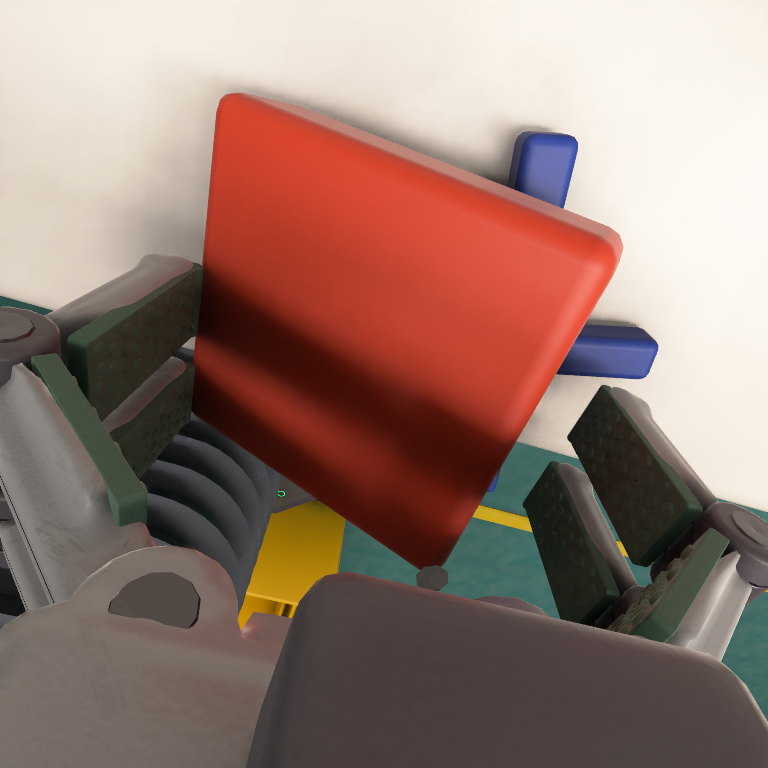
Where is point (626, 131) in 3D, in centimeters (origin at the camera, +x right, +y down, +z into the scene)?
(6.4, -6.7, 12.1)

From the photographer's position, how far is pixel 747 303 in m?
0.145

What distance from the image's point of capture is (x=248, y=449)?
133 millimetres

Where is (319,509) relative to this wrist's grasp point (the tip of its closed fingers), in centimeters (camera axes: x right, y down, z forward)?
(-18.2, 34.8, 115.5)

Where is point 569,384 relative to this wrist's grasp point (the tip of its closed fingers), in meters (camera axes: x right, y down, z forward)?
(0.065, -0.004, 0.027)

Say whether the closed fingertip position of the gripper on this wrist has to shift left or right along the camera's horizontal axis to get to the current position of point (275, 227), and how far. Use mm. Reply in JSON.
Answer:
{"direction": "left", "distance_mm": 24}

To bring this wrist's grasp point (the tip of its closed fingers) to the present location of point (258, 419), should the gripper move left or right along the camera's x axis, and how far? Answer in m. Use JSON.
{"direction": "left", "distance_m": 0.035}

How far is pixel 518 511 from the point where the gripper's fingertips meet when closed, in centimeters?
129.2

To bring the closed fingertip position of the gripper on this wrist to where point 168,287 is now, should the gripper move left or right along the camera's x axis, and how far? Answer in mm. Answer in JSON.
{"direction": "left", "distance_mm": 48}

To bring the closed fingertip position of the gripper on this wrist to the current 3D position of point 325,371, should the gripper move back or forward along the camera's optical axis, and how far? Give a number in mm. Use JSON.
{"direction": "back", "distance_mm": 27}

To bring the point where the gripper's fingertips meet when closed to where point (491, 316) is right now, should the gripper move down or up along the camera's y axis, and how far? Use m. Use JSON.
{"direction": "up", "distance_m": 0.017}

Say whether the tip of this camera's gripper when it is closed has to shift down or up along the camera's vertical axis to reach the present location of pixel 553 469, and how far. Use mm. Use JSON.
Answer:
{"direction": "down", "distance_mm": 22}

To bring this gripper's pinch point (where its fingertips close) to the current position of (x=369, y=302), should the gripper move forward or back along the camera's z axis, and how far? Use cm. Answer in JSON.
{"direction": "back", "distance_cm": 4.0}

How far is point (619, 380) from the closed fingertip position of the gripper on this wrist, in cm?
8.6

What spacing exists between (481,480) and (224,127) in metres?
0.094

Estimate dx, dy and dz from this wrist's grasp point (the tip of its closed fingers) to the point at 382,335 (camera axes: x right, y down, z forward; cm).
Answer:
(-0.1, -1.5, -3.8)

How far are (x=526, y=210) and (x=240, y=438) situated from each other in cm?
9.7

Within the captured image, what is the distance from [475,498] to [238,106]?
9.8 centimetres

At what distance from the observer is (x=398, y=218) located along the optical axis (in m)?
0.087

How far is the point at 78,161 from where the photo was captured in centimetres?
13.0
